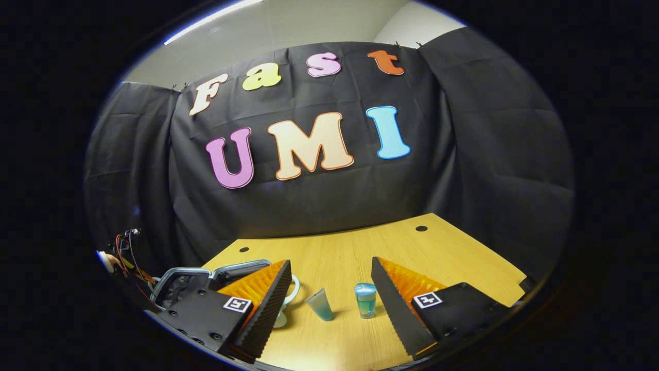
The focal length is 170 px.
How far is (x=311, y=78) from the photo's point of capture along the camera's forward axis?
2.482 ft

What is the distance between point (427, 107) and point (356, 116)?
17.96 inches

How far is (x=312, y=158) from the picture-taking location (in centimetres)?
76.5

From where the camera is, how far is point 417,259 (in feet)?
1.490

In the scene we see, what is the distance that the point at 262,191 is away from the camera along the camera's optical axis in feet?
2.581

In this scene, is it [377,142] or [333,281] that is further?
[377,142]

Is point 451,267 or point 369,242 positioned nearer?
point 451,267

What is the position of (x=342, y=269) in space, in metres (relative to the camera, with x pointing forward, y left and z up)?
(0.511, -0.046, -0.308)

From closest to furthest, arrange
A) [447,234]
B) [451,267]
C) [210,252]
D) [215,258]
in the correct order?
[451,267] → [447,234] → [215,258] → [210,252]

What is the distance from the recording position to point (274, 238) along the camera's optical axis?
0.846 m

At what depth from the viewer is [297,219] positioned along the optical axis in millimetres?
816

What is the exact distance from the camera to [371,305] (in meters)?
0.255

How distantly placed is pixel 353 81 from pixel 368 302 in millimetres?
1086

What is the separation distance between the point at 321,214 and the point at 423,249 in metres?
0.504

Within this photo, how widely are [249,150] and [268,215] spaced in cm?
39.1

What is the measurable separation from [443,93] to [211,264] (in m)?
1.734

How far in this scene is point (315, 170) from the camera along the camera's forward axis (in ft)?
2.525

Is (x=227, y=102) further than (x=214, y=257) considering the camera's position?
Yes

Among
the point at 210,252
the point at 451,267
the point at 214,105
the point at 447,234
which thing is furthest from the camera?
the point at 210,252

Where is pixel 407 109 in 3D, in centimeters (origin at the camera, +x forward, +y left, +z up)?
(73.7, -43.4, 50.9)

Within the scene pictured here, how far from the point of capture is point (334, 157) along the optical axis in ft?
2.507

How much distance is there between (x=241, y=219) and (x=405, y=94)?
1252 mm

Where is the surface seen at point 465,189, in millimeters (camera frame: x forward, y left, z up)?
(724, -799, 7)
